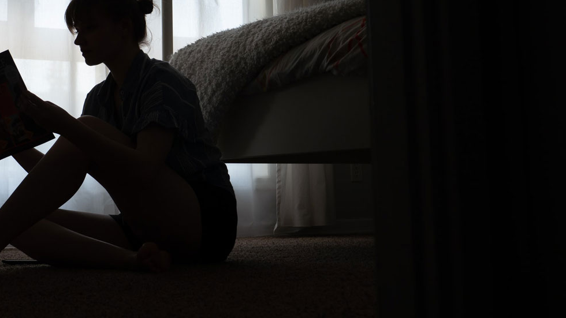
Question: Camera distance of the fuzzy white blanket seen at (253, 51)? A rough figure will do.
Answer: Its depth is about 285 cm.

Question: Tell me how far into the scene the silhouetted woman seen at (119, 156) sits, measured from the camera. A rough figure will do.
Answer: Close to 231 cm.

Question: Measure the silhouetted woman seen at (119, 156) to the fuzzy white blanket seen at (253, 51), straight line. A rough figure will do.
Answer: Roughly 69 cm in a straight line.

